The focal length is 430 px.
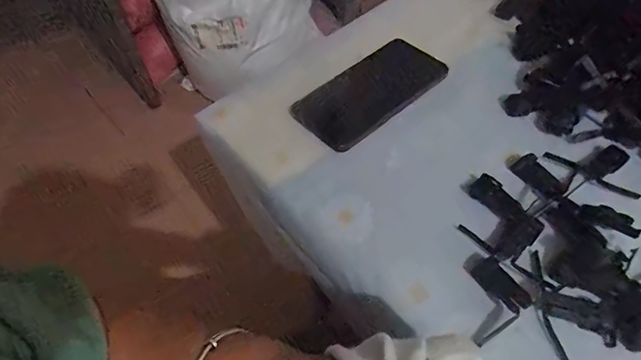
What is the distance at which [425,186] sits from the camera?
15.10 inches

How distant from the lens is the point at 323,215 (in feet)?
1.205

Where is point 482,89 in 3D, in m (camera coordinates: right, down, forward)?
(0.168, -0.095, 0.452)

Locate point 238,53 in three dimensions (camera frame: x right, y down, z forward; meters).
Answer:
(-0.189, -0.292, 1.001)

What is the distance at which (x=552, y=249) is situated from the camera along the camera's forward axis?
34.4 centimetres

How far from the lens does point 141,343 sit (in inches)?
12.02

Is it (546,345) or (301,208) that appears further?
(301,208)

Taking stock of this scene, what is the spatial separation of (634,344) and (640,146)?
196 millimetres

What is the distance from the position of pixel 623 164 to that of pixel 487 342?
0.725ft

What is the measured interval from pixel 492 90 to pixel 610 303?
0.753 feet

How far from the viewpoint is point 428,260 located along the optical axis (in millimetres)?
348

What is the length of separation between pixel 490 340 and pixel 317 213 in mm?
162

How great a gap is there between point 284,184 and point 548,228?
0.729ft

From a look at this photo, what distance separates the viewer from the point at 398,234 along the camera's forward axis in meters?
0.358

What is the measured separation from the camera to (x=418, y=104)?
1.460 feet

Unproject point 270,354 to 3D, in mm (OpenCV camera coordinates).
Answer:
(-29, 101, 251)

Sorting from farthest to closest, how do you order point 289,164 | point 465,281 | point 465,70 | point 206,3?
point 206,3, point 465,70, point 289,164, point 465,281

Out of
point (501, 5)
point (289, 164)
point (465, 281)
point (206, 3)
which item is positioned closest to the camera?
point (465, 281)

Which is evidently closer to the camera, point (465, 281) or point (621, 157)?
point (465, 281)

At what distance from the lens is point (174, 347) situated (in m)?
0.311

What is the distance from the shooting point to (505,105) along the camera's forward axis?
43.8cm

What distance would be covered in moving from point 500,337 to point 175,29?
906mm

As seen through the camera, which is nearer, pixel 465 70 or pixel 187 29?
pixel 465 70
